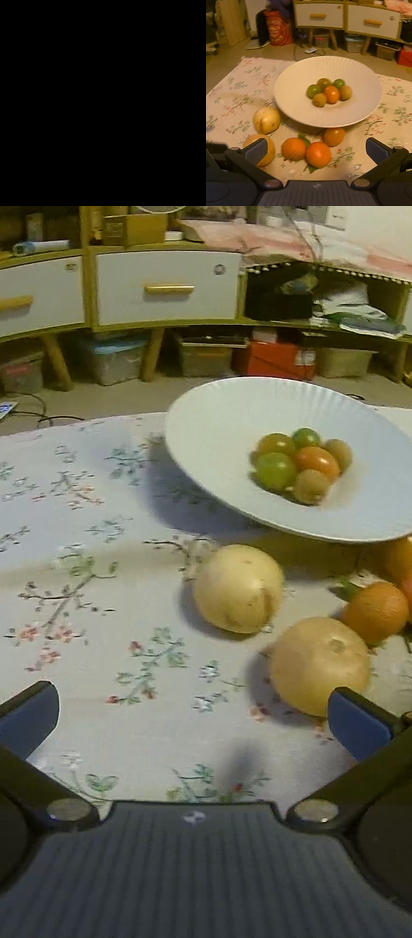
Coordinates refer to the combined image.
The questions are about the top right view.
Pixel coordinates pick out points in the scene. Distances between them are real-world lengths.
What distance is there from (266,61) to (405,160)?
0.466 metres

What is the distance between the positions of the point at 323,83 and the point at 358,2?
0.839 metres

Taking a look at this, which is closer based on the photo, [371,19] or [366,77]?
[366,77]

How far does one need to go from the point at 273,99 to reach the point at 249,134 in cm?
9.0

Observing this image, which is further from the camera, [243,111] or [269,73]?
[269,73]

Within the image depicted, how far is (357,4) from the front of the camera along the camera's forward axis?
0.810m

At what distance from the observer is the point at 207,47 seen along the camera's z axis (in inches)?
57.43

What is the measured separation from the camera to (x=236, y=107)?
316 mm

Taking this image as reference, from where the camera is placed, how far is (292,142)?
0.214 m

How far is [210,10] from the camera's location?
123.0cm

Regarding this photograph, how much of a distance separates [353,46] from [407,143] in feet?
3.336

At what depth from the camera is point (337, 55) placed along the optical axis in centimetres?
110.4

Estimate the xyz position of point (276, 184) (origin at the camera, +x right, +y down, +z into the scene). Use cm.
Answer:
(-1.4, 3.3, 5.3)

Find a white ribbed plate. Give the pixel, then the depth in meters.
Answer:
(293, 112), 0.248 meters

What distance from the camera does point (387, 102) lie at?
0.939 ft

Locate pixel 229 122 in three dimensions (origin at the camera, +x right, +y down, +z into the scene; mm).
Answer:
(-168, 41, 286)

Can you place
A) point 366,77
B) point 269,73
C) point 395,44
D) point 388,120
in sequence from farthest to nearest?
point 395,44
point 269,73
point 366,77
point 388,120

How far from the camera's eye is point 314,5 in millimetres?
922
